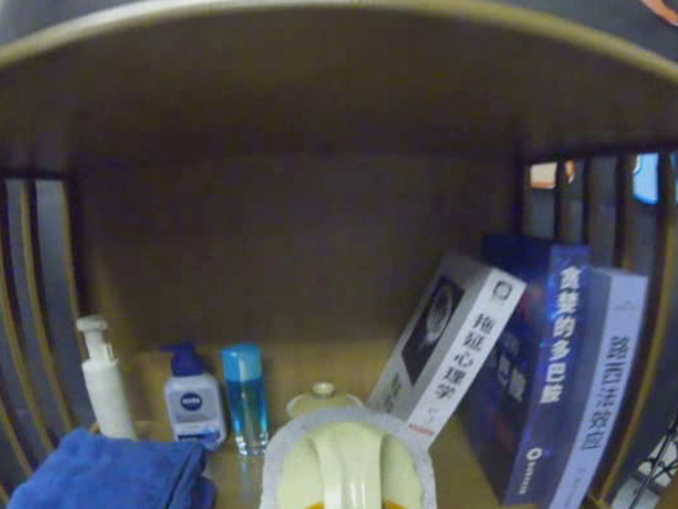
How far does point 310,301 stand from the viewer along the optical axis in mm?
478

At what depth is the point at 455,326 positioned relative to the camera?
0.33 m

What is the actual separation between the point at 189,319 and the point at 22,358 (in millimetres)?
206

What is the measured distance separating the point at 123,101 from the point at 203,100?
0.158ft

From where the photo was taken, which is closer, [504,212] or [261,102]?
[261,102]

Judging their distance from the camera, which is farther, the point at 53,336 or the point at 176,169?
the point at 176,169

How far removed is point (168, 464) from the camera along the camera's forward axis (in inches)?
11.72

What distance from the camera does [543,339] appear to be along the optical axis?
11.00 inches

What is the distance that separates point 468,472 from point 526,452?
10.0cm

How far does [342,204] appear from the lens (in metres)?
0.47

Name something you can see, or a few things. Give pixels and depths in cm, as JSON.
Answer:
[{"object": "white pump bottle", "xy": [105, 381], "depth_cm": 37.5}, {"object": "slatted side wall", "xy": [617, 212], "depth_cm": 29.1}, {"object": "folded blue towel", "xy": [107, 503], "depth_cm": 23.1}, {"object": "blue-capped bottle", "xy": [193, 399], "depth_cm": 40.2}, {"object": "slim blue bottle", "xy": [246, 394], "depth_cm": 39.1}]

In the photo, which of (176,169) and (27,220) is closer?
(27,220)

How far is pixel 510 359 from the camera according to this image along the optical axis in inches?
13.04

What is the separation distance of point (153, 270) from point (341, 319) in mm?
231

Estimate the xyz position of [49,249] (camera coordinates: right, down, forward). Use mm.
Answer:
(-320, -26, 394)

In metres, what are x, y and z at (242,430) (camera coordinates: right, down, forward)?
(-0.105, 0.208, 0.400)

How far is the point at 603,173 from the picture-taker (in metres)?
0.34

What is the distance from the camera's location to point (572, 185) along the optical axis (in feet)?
1.27
